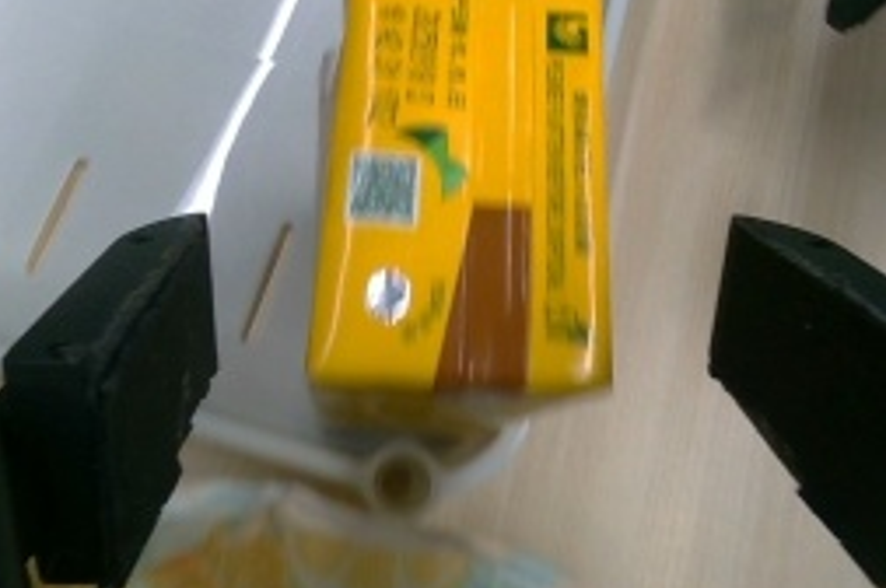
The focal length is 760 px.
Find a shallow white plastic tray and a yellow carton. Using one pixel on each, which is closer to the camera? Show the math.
Shallow white plastic tray: pixel (29, 82), depth ~ 22.9 cm
Yellow carton: pixel (464, 257), depth ~ 10.2 cm
Depths: 10.2 < 22.9
Closer to the camera: yellow carton
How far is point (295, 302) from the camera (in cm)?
21.1
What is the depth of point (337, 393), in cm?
10.4
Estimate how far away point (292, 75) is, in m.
0.23
